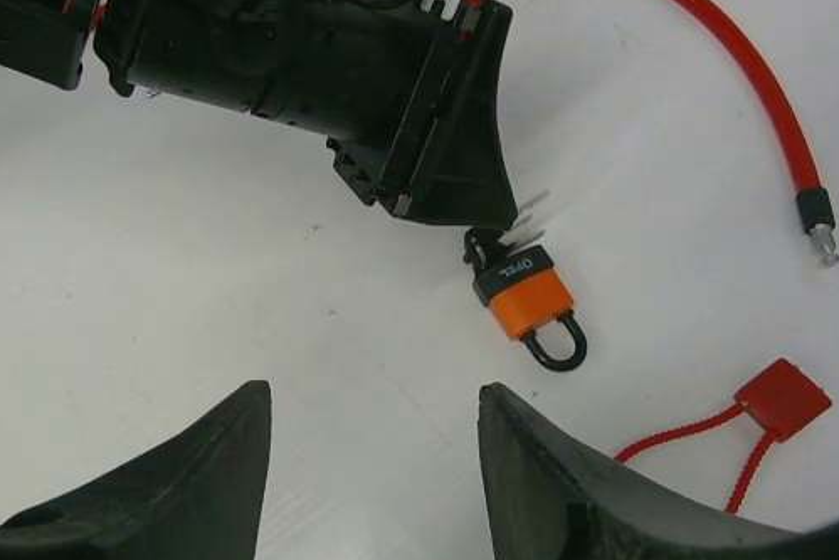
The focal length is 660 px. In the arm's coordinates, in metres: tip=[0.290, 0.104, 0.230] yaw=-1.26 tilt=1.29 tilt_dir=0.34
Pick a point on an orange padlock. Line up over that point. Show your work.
Orange padlock: at (528, 296)
Spot straight below the gripper: (415, 521)
Error right in the picture ≈ 0.066 m
Error up in the picture ≈ 0.118 m
Picture right, in the arm's axes = (cos(yaw), sin(yaw)) = (cos(-1.26), sin(-1.26)) = (0.306, -0.952)
Picture up, in the arm's axes = (-sin(yaw), cos(yaw)) = (0.952, 0.306)
Move = error right × picture right + error up × picture up = 0.066 × (0.306, -0.952) + 0.118 × (0.952, 0.306) = (0.133, -0.027) m
Target = tip + move = (0.290, 0.104) + (0.133, -0.027) = (0.423, 0.077) m
Length of the move = √(0.133² + (-0.027)²) = 0.136 m
Lined up to begin with (within 0.02 m)? 0.136 ≥ 0.02, so no
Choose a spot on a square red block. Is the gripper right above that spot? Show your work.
Square red block: at (775, 404)
Spot straight below the gripper: (415, 521)
Error right in the picture ≈ 0.190 m
Error up in the picture ≈ 0.055 m
Picture right, in the arm's axes = (cos(yaw), sin(yaw)) = (cos(-1.26), sin(-1.26)) = (0.306, -0.952)
Picture up, in the arm's axes = (-sin(yaw), cos(yaw)) = (0.952, 0.306)
Move = error right × picture right + error up × picture up = 0.190 × (0.306, -0.952) + 0.055 × (0.952, 0.306) = (0.110, -0.164) m
Target = tip + move = (0.290, 0.104) + (0.110, -0.164) = (0.400, -0.060) m
Length of the move = √(0.110² + (-0.164)²) = 0.197 m
Lined up (within 0.02 m)? 0.197 ≥ 0.02, so no
